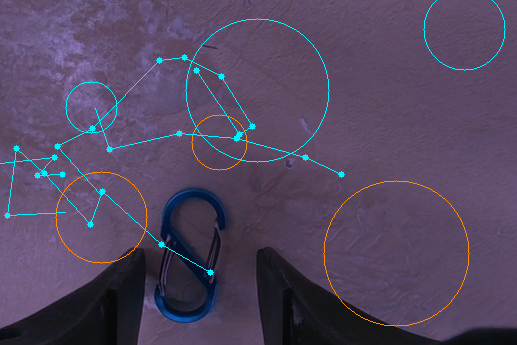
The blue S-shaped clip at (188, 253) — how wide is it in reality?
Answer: 2.0 cm.
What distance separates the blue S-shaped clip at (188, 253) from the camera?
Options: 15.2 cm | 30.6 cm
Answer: 15.2 cm
